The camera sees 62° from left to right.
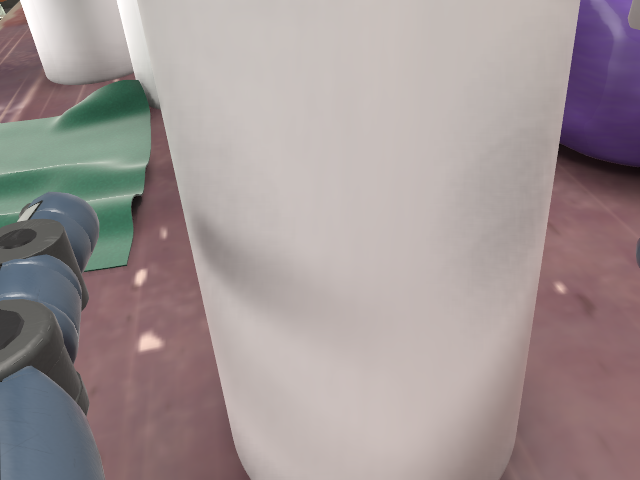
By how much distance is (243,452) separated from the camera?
0.212 m

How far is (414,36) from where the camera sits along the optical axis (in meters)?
0.093

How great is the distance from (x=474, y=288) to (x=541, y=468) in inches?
4.99

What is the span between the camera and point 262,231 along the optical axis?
0.124 m

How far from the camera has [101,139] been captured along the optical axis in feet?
1.586

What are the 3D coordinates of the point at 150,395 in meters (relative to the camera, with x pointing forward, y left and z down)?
(0.260, 0.084, 0.077)

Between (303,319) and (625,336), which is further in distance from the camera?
(625,336)

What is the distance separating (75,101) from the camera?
1.842ft

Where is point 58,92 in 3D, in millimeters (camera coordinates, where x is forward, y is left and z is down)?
(586, 290, -164)

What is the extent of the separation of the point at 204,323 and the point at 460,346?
0.183 m

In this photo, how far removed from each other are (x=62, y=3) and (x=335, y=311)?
0.563 metres

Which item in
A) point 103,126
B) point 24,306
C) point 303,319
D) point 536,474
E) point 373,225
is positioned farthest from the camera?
point 103,126

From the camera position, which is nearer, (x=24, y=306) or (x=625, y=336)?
(x=24, y=306)

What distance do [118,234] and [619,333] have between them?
0.309m

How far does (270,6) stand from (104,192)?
35.3 cm

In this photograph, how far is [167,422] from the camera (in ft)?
0.812

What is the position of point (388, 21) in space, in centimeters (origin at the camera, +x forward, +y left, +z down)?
(9.1, -1.2, -3.8)

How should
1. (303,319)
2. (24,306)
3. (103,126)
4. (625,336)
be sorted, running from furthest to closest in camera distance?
(103,126)
(625,336)
(303,319)
(24,306)

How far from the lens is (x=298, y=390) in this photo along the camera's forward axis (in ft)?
0.508

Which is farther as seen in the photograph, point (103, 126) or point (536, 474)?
point (103, 126)

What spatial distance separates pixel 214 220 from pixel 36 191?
0.346m

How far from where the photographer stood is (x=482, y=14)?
0.095m

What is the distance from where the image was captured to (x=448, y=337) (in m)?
0.140
